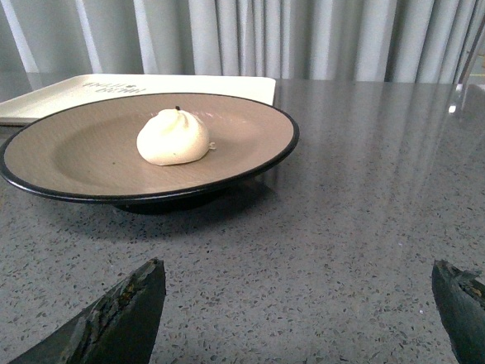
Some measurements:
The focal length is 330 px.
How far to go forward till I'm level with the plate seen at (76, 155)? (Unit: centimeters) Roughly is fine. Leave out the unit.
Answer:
17
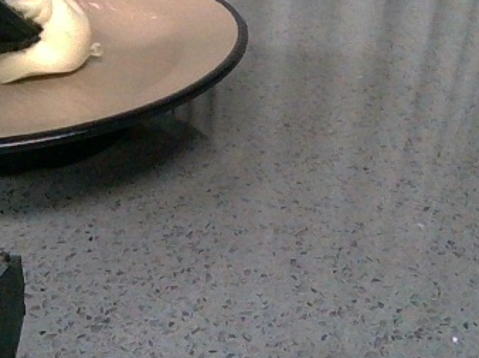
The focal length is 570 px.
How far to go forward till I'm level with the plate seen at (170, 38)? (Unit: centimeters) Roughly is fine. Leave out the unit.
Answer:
22
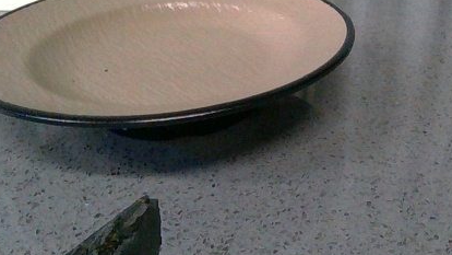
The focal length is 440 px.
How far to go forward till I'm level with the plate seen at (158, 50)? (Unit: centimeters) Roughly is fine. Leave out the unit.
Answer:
21
